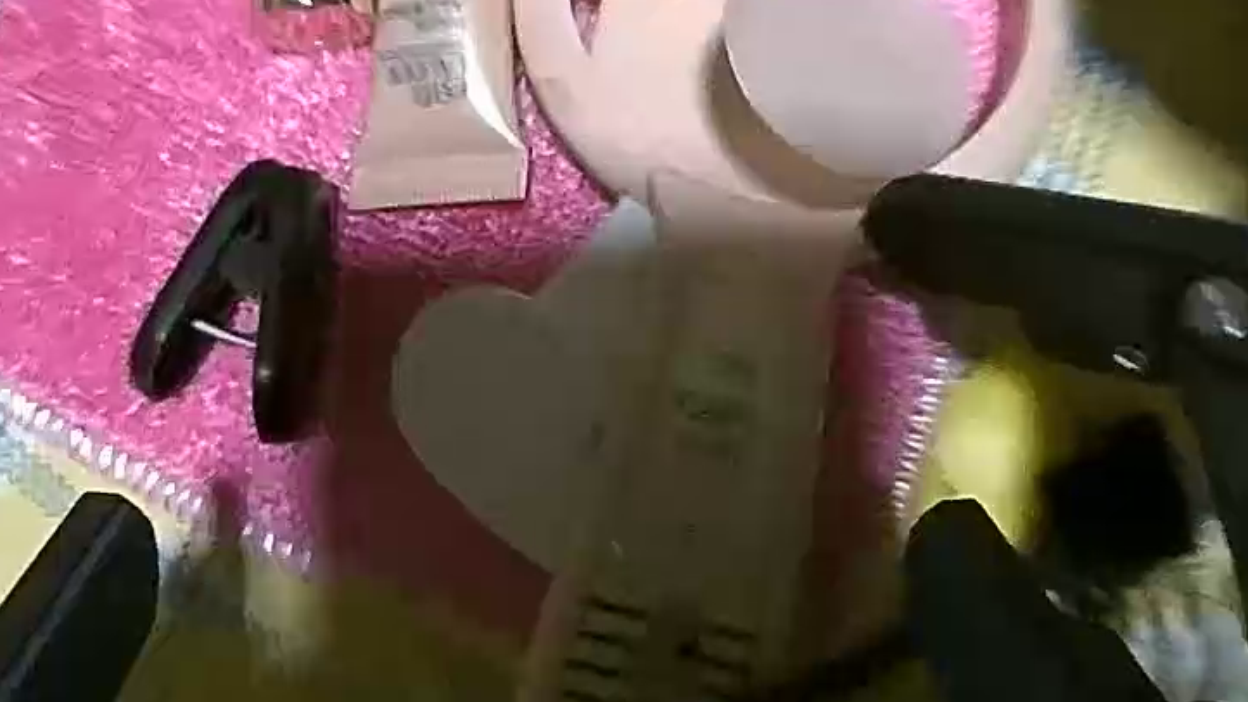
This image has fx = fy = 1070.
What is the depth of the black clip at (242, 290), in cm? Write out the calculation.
Actual size: about 2.5 cm
Edge pixels: (174, 265), (335, 324)
Apparent size = sqrt((335 - 174)^2 + (324 - 265)^2) = 171 px
Depth = focal length * actual size / apparent size = 1070 * 2.5 / 171 = 15.6 cm
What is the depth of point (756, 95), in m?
0.121
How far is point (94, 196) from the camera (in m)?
0.165
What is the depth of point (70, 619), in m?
0.087
